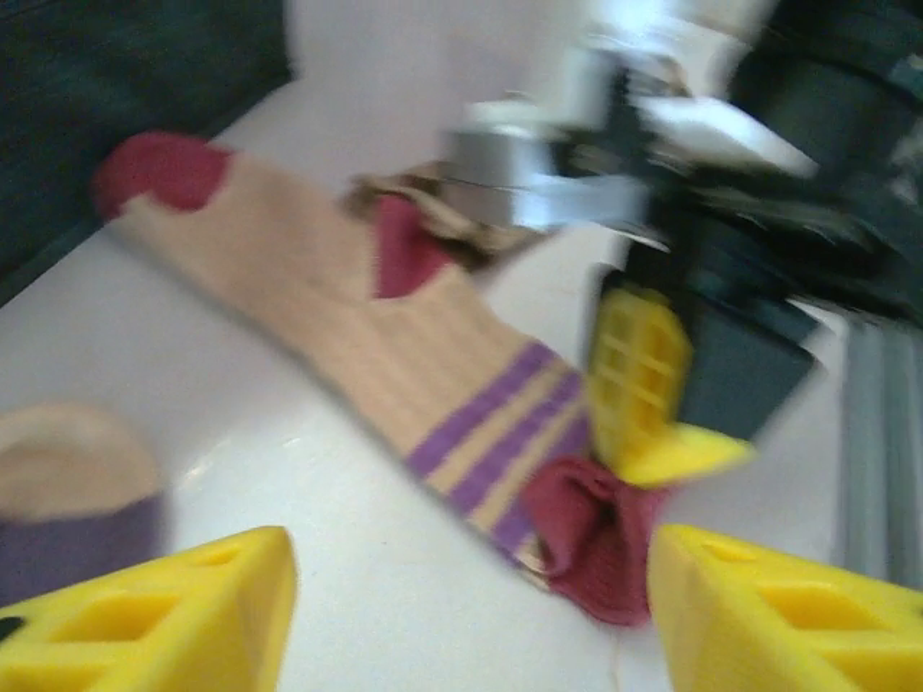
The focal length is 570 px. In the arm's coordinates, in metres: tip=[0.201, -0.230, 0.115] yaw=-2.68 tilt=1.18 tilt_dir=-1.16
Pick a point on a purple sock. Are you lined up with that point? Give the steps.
Purple sock: pixel (65, 526)
Spot straight below the gripper: (429, 684)
Gap right in the image ~ -0.114 m
Gap up in the image ~ 0.036 m
Image right, in the arm's axes = (cos(yaw), sin(yaw)) = (cos(-2.68), sin(-2.68)) = (-0.895, -0.445)
Image up, in the arm's axes = (-sin(yaw), cos(yaw)) = (0.445, -0.895)
Move = gap right * image right + gap up * image up = -0.114 * (-0.895, -0.445) + 0.036 * (0.445, -0.895) = (0.118, 0.019) m
Goal = tip + move = (0.201, -0.230) + (0.118, 0.019) = (0.319, -0.211) m
Distance to move = sqrt(0.118**2 + 0.019**2) = 0.120 m
Lined up (within 0.02 m)? 0.120 >= 0.02, so no
